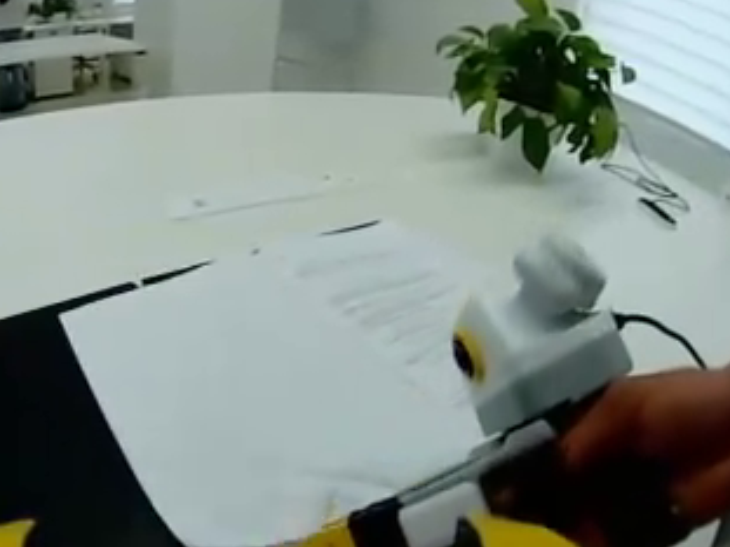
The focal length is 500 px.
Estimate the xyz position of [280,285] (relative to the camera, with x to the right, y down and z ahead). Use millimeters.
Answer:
(-71, 10, 416)

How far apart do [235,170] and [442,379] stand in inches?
17.49

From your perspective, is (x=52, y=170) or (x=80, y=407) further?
(x=52, y=170)

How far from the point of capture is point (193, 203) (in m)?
0.546

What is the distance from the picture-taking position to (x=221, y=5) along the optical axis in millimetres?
2539

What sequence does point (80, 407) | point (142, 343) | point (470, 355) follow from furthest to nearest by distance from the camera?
point (142, 343) > point (80, 407) > point (470, 355)

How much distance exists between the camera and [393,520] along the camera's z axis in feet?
0.570

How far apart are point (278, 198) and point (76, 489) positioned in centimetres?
43.8

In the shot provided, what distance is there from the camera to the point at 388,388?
0.334m

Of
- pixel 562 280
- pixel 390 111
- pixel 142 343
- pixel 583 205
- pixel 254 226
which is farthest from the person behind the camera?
pixel 390 111

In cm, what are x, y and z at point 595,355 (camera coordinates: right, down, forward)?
(9.9, 3.2, 19.2)

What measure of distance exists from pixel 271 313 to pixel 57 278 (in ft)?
0.638

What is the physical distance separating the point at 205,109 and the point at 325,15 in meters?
2.681

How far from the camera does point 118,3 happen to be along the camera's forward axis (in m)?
5.453

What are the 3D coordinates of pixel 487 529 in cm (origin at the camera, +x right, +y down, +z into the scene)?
(3.1, 5.7, 10.1)

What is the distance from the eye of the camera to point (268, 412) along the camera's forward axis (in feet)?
0.973

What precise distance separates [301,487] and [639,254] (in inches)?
26.94

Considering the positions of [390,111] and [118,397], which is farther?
[390,111]

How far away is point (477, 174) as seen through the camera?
867mm

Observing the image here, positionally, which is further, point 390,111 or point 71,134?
point 390,111

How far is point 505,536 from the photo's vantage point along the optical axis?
9.7cm

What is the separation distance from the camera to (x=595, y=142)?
94.6 centimetres

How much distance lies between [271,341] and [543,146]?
70.6 cm
